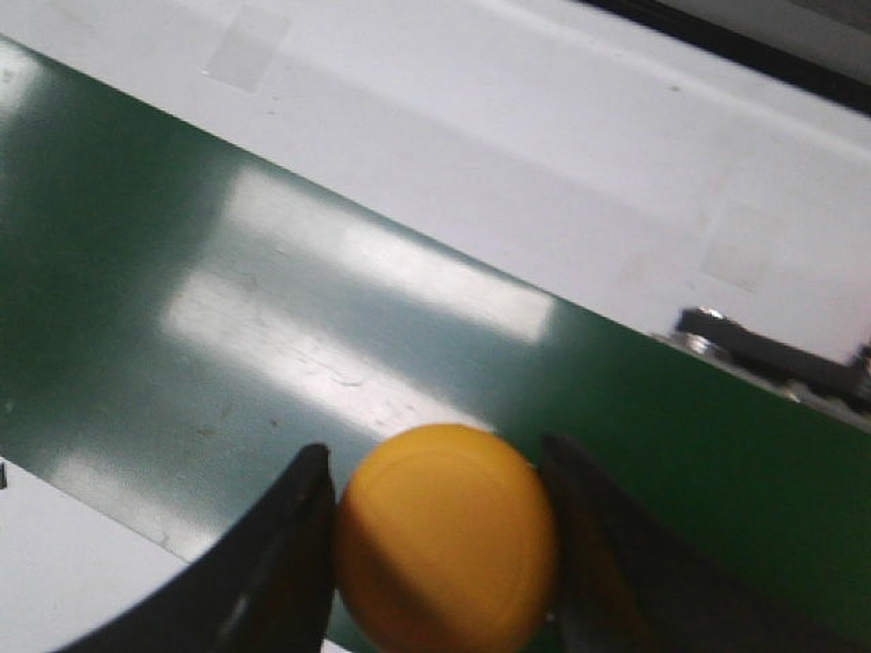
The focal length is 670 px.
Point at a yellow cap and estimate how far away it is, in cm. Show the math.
Location: (445, 529)
Endpoints: (336, 538), (555, 538)
Size in the image = 555 - 336 = 219 px
Actual size: about 3.2 cm
Depth = focal length * actual size / size in the image = 670 * 3.2 / 219 = 9.8 cm
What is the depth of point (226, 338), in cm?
25.8
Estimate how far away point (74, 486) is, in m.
0.25
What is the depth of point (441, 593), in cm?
9.3
